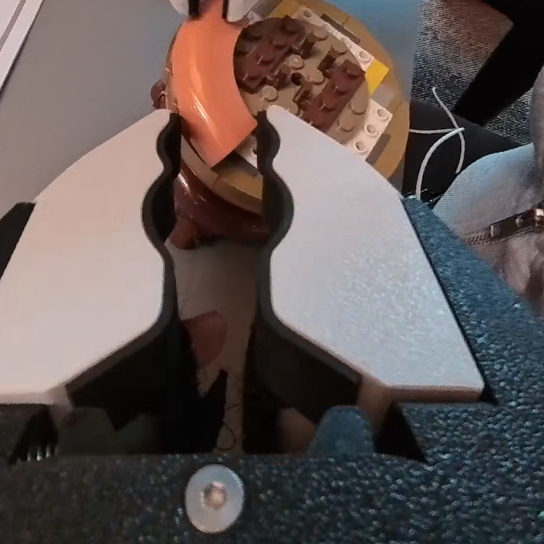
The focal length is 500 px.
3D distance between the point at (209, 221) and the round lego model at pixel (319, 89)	59 mm.
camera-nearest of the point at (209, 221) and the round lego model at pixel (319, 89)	The round lego model at pixel (319, 89).
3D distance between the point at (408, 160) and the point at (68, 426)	326 mm.
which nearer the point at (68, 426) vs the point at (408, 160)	The point at (68, 426).
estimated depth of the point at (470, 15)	1265 mm.
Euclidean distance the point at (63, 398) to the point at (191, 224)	122 mm.
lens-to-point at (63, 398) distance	66 mm.
